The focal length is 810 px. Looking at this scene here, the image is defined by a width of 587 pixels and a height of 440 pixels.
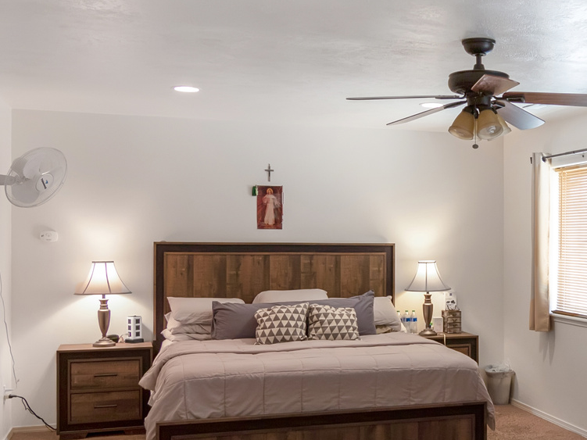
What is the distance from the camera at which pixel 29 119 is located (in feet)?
21.4

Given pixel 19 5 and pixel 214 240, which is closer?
pixel 19 5

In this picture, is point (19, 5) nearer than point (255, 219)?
Yes

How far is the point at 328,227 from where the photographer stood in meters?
6.87

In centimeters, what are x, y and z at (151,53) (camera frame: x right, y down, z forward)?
(-70, -85, 448)

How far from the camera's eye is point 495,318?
7.09 m

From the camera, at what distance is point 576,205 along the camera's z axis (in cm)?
596

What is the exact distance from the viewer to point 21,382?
6400mm

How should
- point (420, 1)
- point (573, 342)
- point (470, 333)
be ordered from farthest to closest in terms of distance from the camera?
point (470, 333) → point (573, 342) → point (420, 1)

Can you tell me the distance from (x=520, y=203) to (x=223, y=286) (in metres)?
2.57

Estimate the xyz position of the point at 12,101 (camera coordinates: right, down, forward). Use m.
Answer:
(-1.91, -0.81, 6.26)

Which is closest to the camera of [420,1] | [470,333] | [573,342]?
[420,1]

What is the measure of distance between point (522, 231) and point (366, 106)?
188cm

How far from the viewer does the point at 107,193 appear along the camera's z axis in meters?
6.58

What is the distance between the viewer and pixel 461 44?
3948 mm

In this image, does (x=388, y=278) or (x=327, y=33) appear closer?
(x=327, y=33)

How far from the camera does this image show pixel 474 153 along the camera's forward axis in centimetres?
706

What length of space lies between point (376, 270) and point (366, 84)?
2237 millimetres

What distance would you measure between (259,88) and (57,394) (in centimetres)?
268

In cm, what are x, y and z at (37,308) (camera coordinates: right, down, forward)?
(-185, 67, 646)

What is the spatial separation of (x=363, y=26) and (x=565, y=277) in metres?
3.26

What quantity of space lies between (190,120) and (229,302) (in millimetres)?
1501

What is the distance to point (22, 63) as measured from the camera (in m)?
4.89
